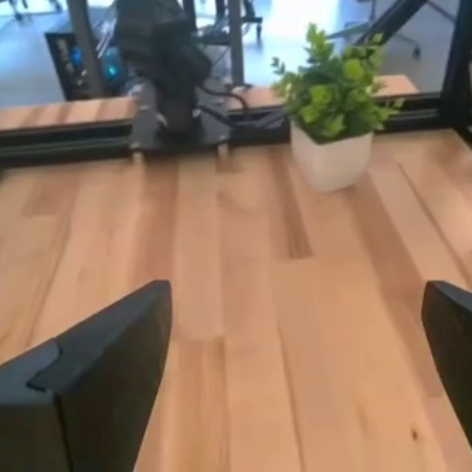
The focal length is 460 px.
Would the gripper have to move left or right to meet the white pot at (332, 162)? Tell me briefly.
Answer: My answer: right.
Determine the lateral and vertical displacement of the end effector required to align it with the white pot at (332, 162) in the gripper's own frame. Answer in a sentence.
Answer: Move the gripper 59 mm right and 49 mm down.
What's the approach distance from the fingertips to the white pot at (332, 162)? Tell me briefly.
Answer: 371 mm forward.
